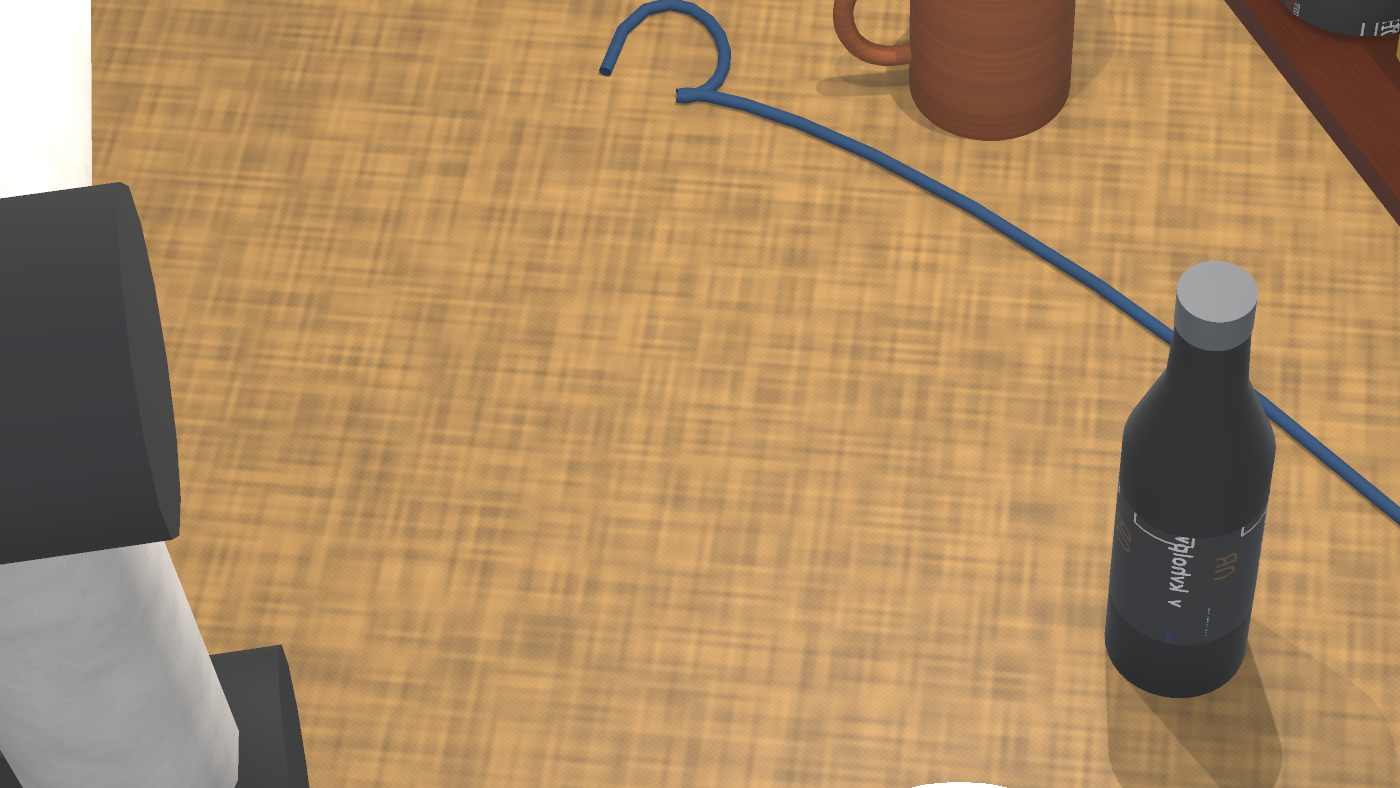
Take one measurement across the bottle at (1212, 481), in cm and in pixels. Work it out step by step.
Actual size ≈ 5.9 cm
Edge pixels: (1120, 468), (1269, 489)
Apparent size = √((1269 - 1120)² + (489 - 468)²) = 150 px
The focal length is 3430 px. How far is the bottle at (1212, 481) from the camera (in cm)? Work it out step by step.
Distance = focal length · actual size / apparent size = 3430 · 5.9 / 150 = 134.9 cm
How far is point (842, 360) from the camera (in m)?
1.559
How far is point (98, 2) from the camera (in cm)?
172.1
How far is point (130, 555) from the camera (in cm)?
102.9
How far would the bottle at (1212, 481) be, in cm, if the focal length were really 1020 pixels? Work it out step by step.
Distance = focal length · actual size / apparent size = 1020 · 5.9 / 150 = 40.1 cm
